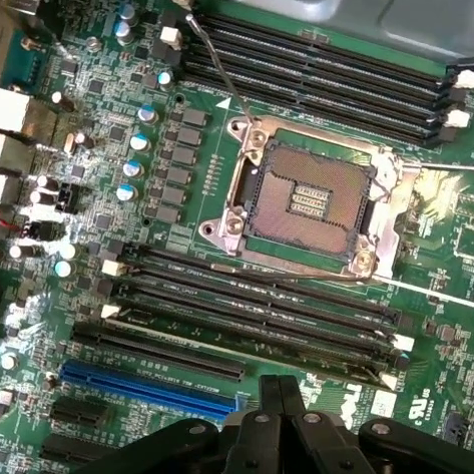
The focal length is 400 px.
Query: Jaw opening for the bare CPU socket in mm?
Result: Approximately 58 millimeters.
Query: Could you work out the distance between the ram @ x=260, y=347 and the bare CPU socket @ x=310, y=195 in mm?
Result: Approximately 82 millimeters.
